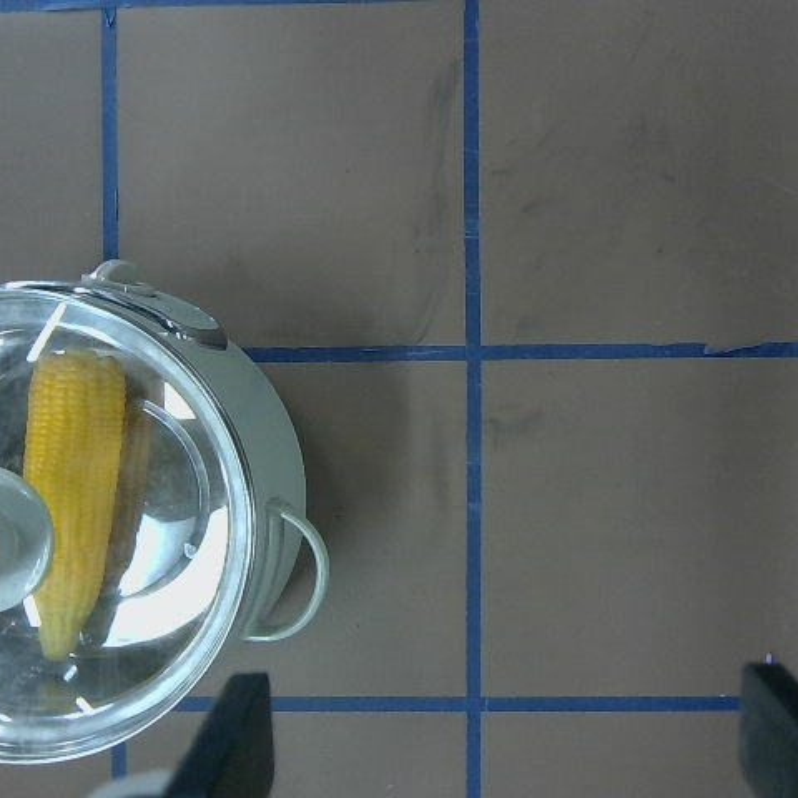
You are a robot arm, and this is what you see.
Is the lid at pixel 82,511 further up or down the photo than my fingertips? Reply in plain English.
In the photo, the lid at pixel 82,511 appears further up.
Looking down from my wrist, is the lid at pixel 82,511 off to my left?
yes
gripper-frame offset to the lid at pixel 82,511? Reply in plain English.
Move 20.5 cm to the left, 2.4 cm down and 24.9 cm forward.
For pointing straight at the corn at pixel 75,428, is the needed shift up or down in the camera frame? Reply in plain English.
Up from the camera's view.
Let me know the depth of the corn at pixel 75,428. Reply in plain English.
It's about 41.4 cm away.
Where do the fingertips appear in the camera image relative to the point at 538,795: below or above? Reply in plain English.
In the camera image, the fingertips are above the point at 538,795.
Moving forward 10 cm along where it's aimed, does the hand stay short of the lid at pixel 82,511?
yes
